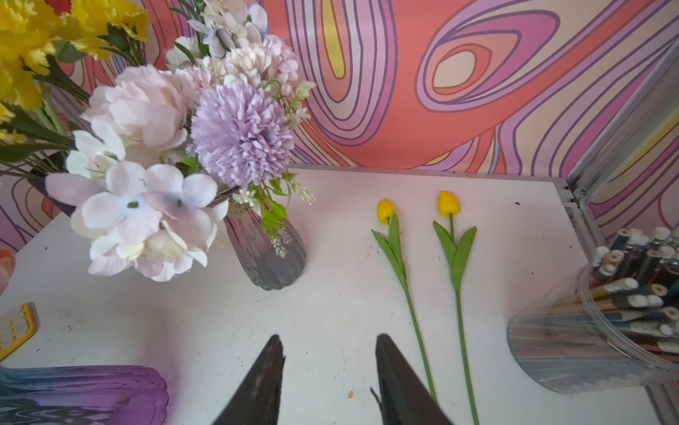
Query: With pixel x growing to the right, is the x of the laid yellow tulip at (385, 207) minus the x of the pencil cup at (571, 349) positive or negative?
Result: Negative.
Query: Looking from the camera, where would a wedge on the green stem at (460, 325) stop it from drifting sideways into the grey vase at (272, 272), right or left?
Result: Left.
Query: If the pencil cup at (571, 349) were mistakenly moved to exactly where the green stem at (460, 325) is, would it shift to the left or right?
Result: Left.
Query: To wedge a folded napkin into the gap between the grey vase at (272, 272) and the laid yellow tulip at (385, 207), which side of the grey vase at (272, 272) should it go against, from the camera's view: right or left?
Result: Right.
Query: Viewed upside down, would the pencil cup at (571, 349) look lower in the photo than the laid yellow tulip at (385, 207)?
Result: No.
